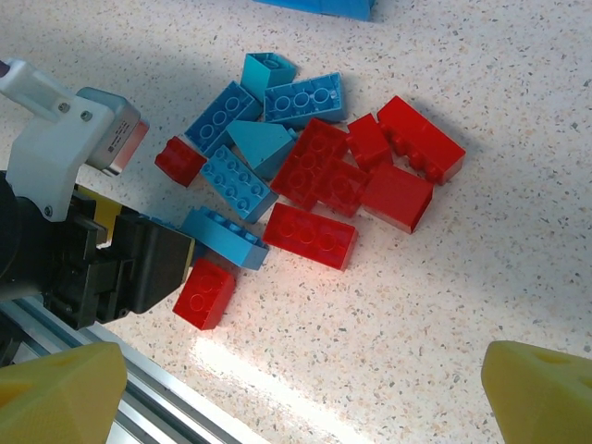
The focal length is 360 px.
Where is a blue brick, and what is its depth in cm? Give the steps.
Location: (231, 240)
Edge pixels: (187, 215), (263, 260)
Span in the image = sqrt((263 - 187)**2 + (260 - 215)**2) = 88 px
True span ~ 6.9 cm
Distance from the camera = focal length * true span / span in the image = 360 * 6.9 / 88 = 28.2 cm
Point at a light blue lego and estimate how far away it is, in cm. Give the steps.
Location: (235, 104)
Edge pixels: (197, 147), (250, 94)
Span in the image = sqrt((250 - 197)**2 + (147 - 94)**2) = 75 px
True span ~ 6.5 cm
Distance from the camera = focal length * true span / span in the image = 360 * 6.5 / 75 = 31.2 cm
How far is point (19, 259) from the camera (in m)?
0.18
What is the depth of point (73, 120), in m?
0.20
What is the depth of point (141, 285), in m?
0.22
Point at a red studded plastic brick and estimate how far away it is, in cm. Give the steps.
Location: (321, 240)
Edge pixels: (269, 220), (352, 250)
Span in the image = sqrt((352 - 269)**2 + (250 - 220)**2) = 88 px
True span ~ 6.6 cm
Distance from the camera = focal length * true span / span in the image = 360 * 6.6 / 88 = 27.0 cm
